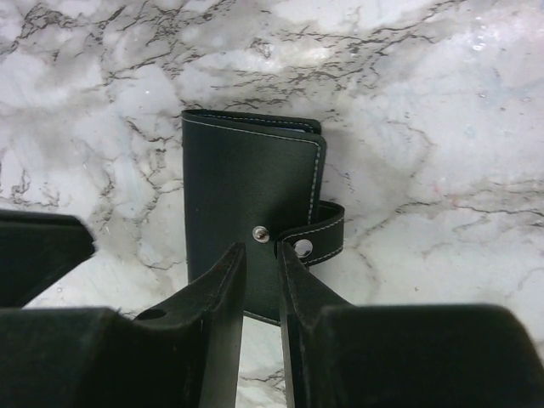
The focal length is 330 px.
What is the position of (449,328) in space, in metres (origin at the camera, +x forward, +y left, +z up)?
(0.032, -0.017, -0.012)

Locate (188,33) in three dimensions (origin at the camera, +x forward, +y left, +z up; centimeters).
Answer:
(16.7, 4.3, 8.7)

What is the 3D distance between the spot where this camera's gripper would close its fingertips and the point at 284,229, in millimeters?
17

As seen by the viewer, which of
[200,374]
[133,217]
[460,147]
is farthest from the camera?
[133,217]

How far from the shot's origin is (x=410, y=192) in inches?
6.26

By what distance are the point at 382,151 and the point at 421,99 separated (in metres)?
0.028

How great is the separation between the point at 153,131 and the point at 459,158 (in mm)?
161

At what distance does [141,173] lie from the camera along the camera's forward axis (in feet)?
0.679

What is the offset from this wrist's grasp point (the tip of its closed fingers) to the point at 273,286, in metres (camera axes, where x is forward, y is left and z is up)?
(0.024, -0.006, -0.022)

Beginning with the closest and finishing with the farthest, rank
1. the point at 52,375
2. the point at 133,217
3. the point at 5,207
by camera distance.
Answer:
the point at 52,375 → the point at 133,217 → the point at 5,207

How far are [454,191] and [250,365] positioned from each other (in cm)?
17.6

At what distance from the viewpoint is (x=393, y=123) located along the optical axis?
15.1 cm

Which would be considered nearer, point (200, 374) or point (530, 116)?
point (200, 374)

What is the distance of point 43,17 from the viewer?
7.50 inches

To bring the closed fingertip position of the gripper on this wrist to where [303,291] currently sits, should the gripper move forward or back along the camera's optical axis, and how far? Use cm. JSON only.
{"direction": "back", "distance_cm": 6.1}

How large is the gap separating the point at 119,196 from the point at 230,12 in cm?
13.4

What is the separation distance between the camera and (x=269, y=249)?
16.6 cm

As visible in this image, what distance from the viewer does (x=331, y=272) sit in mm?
188

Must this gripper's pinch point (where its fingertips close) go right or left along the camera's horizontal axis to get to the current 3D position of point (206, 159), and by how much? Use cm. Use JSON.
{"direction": "left", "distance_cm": 2.7}

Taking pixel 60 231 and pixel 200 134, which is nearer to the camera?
pixel 60 231

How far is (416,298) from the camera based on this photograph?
177mm

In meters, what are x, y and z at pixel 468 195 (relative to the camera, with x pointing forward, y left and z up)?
(0.151, -0.089, 0.005)

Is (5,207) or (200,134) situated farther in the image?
(5,207)

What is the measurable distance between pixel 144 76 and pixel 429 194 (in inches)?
6.34

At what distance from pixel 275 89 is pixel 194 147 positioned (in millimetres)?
49

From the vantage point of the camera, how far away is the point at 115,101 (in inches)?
7.67

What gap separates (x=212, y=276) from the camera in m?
0.101
